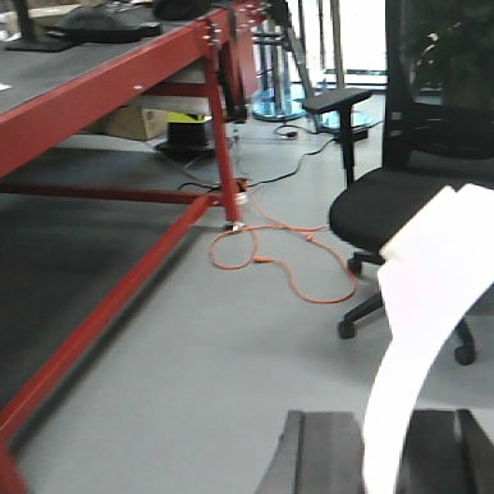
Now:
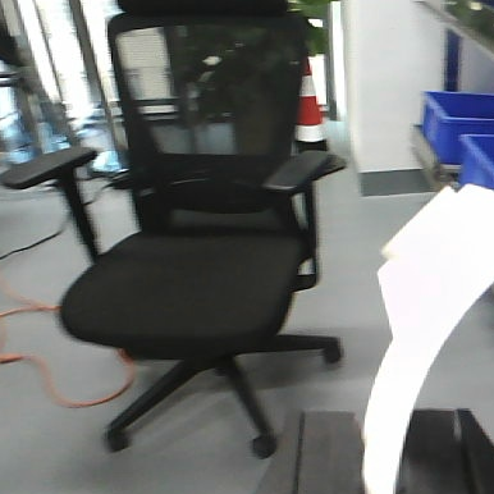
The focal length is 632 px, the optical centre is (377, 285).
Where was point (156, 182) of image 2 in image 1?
[404, 126]
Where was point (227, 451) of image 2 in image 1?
hidden
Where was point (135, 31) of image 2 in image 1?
out of view
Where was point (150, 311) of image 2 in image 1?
[381, 225]
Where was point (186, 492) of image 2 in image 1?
hidden
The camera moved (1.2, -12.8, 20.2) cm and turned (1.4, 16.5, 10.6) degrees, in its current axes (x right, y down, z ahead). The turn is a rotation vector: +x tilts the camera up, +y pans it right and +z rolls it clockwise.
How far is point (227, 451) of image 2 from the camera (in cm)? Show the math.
In image 1: hidden, so can't triangulate
Depth by eye ≈ 159.4 cm
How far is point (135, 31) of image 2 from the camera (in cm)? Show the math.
In image 1: out of view, so can't triangulate
Depth by eye ≈ 151.2 cm
